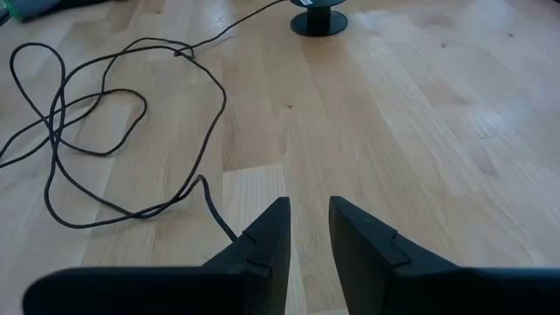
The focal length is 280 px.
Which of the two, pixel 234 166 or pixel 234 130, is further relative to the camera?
pixel 234 130

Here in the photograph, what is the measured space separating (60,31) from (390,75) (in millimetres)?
436

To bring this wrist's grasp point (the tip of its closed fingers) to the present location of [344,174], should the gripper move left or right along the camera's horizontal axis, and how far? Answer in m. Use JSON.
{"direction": "right", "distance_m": 0.032}

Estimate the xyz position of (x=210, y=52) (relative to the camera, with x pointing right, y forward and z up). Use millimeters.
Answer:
(-81, 316, 119)

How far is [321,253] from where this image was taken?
163 mm

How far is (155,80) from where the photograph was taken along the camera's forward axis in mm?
288

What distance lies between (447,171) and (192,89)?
228 mm

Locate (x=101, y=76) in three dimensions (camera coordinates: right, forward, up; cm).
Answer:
(-19.5, 30.2, 8.8)

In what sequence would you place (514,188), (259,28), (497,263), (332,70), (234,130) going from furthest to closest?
(259,28) → (332,70) → (234,130) → (514,188) → (497,263)

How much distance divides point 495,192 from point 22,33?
57.4 centimetres

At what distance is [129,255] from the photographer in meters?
0.170

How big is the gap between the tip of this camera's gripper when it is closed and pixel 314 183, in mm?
85

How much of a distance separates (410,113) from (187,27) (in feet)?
0.959

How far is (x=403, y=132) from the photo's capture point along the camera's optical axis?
21.7cm

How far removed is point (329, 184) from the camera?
7.57 inches

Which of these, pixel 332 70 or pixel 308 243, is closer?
pixel 308 243

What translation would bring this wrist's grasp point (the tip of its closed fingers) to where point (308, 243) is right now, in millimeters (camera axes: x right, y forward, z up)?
(5, 58, -32)

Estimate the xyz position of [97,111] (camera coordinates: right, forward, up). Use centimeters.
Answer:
(-17.4, 26.4, 4.4)

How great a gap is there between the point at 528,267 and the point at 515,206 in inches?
1.49

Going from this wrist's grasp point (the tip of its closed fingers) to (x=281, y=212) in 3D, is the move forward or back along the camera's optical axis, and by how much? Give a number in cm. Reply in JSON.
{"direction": "back", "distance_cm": 2.2}

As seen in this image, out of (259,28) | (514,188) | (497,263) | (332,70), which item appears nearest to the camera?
(497,263)

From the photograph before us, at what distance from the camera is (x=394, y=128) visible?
0.220m

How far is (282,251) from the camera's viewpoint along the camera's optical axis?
0.073 metres

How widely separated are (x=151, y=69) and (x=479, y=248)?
0.325 meters

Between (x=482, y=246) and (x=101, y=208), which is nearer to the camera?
(x=482, y=246)

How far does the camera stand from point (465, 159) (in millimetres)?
196

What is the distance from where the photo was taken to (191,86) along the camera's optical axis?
10.92 inches
